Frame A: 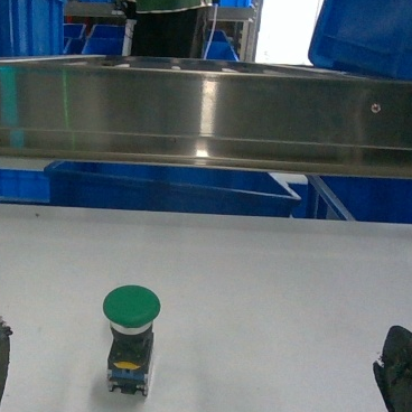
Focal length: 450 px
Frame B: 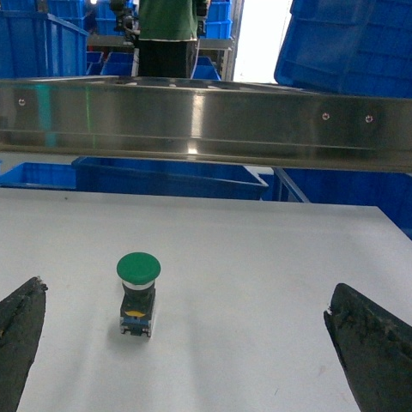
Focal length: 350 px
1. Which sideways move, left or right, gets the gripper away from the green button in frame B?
right
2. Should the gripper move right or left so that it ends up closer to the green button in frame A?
left
